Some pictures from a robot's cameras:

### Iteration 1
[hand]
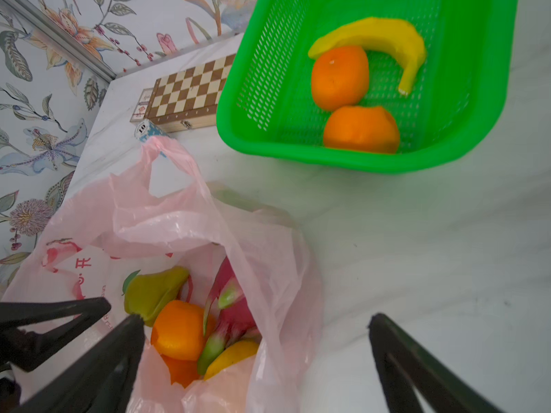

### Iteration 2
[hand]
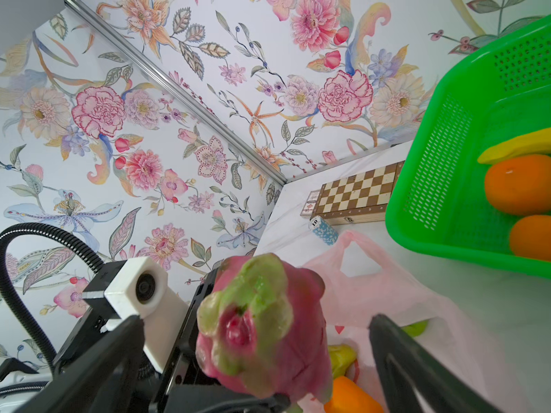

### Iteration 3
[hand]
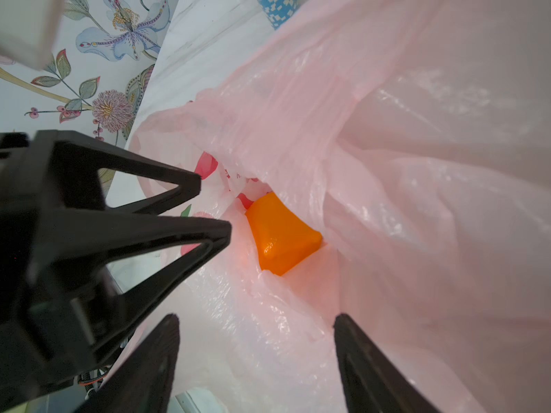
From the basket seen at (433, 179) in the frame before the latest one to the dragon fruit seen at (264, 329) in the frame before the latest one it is 42 centimeters.
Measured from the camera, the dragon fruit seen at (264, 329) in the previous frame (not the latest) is 12 centimeters away.
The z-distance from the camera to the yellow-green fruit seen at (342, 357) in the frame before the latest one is 40 centimeters.
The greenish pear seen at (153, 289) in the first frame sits 30 centimeters from the camera.
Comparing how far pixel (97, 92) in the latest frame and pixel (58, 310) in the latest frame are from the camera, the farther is pixel (97, 92) in the latest frame.
